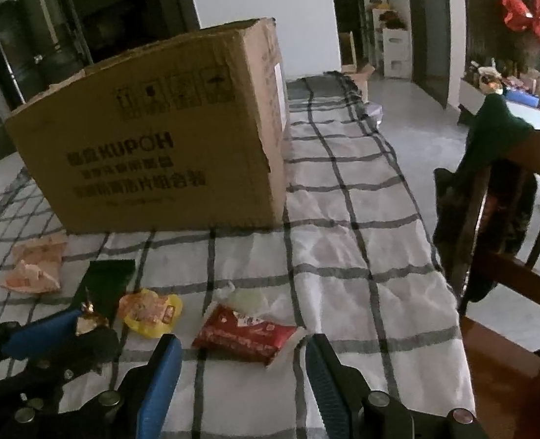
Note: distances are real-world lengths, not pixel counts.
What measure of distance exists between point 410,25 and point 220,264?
11.643ft

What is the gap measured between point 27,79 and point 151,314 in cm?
212.4

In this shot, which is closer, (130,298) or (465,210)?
(130,298)

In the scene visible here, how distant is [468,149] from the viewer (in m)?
0.30

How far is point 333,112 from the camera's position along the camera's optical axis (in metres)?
0.41

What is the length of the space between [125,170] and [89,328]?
12.1 cm

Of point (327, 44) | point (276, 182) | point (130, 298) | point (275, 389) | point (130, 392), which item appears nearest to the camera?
point (130, 392)

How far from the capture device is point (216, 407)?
0.14 meters

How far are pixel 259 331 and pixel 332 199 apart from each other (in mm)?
141

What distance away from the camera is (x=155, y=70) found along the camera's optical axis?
0.511ft

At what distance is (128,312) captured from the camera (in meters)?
0.18

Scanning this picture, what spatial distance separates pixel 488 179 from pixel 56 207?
46.1 cm

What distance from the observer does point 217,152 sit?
193mm

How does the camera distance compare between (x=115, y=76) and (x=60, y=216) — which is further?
(x=60, y=216)

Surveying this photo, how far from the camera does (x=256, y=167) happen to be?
19.8 centimetres

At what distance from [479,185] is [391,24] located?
352.1 centimetres

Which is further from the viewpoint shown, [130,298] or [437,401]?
[130,298]

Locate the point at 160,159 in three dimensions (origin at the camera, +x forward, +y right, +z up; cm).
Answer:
(20.1, -7.6, 4.4)

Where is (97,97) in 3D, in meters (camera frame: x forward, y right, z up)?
(0.168, -0.113, 0.086)

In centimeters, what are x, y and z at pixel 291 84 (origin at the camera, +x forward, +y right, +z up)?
(53.7, 4.4, 25.9)

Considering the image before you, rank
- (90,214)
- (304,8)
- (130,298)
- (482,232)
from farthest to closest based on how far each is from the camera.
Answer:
(304,8) → (482,232) → (90,214) → (130,298)

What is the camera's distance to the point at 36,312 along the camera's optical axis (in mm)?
202

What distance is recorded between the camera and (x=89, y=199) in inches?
9.31
